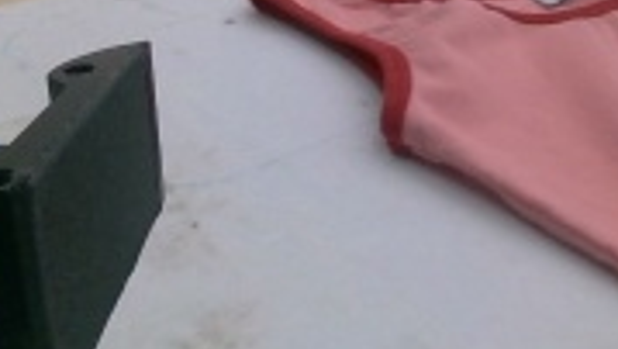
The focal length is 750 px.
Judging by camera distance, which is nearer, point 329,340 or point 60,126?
point 60,126

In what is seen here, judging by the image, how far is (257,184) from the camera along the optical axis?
0.241 m

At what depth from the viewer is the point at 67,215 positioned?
0.080 metres

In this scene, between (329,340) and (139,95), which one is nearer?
(139,95)

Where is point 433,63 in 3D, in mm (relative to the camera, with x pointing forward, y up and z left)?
(267, 40, -45)

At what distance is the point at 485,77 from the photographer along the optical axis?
0.891ft

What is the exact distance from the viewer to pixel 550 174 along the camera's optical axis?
0.232m

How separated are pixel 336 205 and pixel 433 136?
3.9 cm

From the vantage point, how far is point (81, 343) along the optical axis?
8.3cm

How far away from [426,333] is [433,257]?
0.028 metres

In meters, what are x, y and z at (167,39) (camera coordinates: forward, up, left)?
(0.337, 0.061, 0.064)

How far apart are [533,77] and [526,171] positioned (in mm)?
68

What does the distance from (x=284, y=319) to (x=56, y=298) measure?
0.120m

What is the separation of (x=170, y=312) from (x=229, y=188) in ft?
0.177

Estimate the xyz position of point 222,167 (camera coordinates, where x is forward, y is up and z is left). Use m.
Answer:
(0.250, 0.003, 0.028)

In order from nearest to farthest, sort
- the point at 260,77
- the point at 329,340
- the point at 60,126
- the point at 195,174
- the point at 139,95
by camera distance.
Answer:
the point at 60,126, the point at 139,95, the point at 329,340, the point at 195,174, the point at 260,77

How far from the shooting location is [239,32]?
34.1 cm

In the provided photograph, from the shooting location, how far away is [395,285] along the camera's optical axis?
201 mm

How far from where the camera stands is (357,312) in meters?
0.194

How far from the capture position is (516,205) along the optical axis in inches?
8.67

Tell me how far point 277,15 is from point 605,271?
20.5 cm

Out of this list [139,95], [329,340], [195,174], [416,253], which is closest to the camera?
[139,95]
